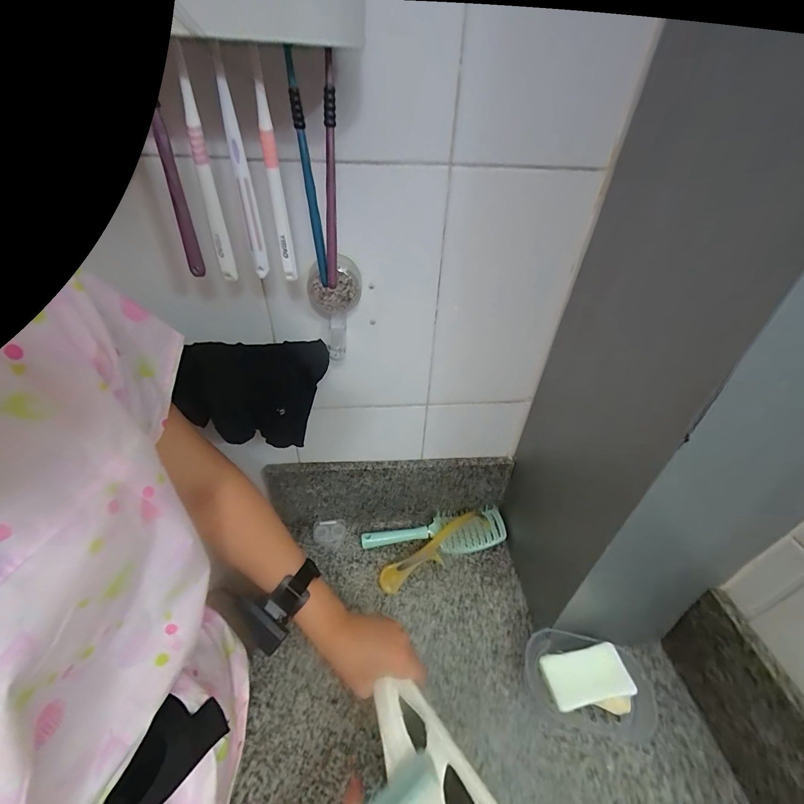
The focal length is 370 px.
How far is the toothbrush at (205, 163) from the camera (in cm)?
29.1
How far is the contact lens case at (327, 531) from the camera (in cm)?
65.5
